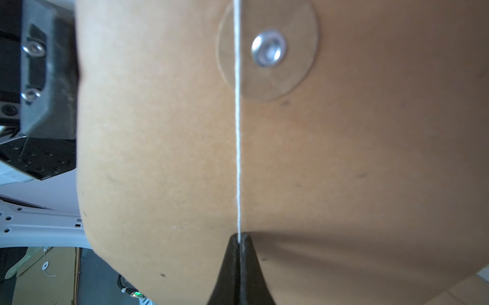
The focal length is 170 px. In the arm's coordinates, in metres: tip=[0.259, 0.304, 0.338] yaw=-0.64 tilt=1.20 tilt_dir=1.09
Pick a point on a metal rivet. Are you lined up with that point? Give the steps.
Metal rivet: at (269, 46)
Spot straight below the gripper: (239, 244)
Error right in the picture ≈ 0.040 m
Error up in the picture ≈ 0.028 m
Picture right, in the arm's axes = (cos(yaw), sin(yaw)) = (cos(-0.64), sin(-0.64)) = (0.802, -0.597)
Picture up, in the arm's axes = (-sin(yaw), cos(yaw)) = (0.597, 0.802)
Move = error right · picture right + error up · picture up = 0.040 · (0.802, -0.597) + 0.028 · (0.597, 0.802) = (0.049, -0.001) m
Target = tip + move = (0.259, 0.304) + (0.049, -0.001) = (0.308, 0.303) m
Length of the move = √(0.049² + (-0.001)²) = 0.049 m
Lined up (within 0.02 m)? 0.049 ≥ 0.02, so no
